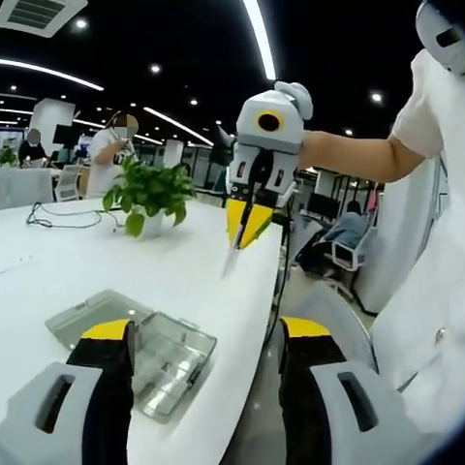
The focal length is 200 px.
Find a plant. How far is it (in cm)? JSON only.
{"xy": [157, 189], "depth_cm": 68.4}
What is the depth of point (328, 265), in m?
2.46
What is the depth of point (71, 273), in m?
0.42
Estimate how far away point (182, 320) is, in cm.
32.3
